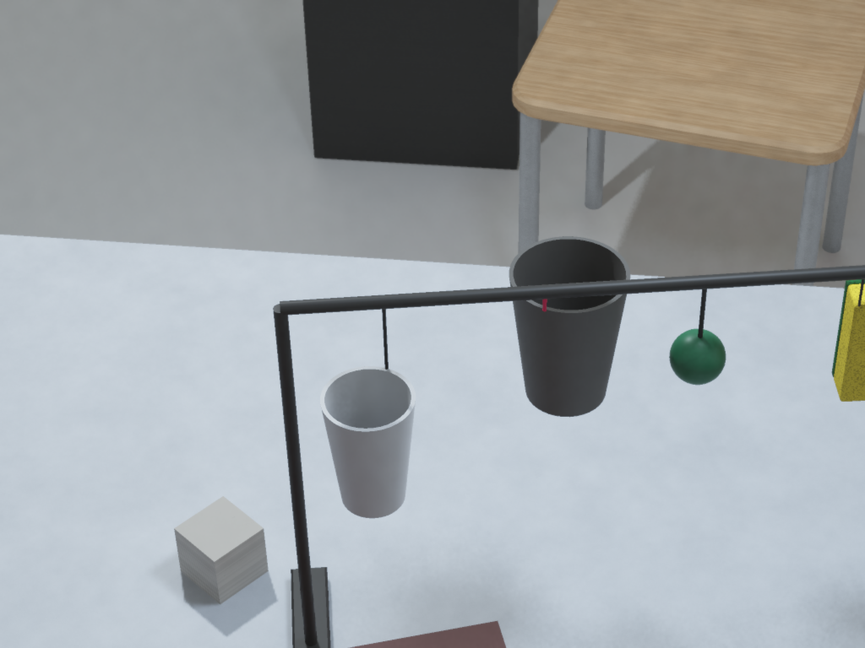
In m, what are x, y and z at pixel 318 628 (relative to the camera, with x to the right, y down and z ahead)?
(-0.091, 0.243, 1.558)

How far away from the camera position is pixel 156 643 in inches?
61.72

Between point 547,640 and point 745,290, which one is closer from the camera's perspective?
point 547,640

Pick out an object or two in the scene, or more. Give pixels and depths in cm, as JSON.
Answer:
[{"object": "cup", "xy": [373, 450], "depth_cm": 133.0}]

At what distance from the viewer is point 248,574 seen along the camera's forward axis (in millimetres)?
1606

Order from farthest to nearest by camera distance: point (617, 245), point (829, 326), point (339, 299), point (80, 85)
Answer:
point (80, 85) > point (617, 245) > point (829, 326) > point (339, 299)

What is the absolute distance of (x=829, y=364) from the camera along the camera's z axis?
180.4 cm

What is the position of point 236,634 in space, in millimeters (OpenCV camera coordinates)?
(-158, 251, 1573)

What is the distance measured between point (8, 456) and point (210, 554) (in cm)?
26.6

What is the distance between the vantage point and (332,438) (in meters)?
1.340

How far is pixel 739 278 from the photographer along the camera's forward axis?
1.329 meters

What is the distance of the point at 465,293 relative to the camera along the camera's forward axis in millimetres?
1322

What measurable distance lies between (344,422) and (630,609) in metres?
0.344

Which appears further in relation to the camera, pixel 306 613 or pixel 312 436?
pixel 312 436

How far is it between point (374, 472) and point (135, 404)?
0.492 metres

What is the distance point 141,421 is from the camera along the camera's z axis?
1764 mm

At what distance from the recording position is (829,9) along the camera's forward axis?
2.685m

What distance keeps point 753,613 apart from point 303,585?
369 millimetres
